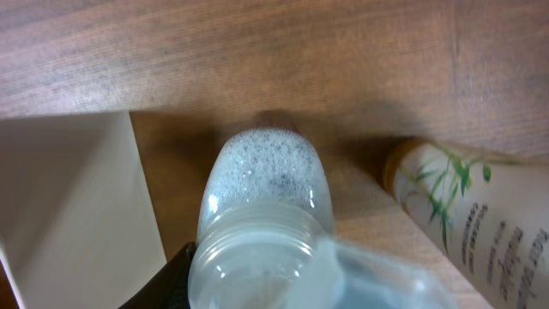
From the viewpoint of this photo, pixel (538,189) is 0.082 meters away.
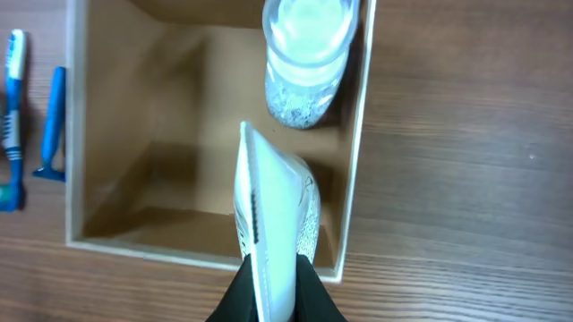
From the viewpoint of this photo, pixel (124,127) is 0.242 meters away.
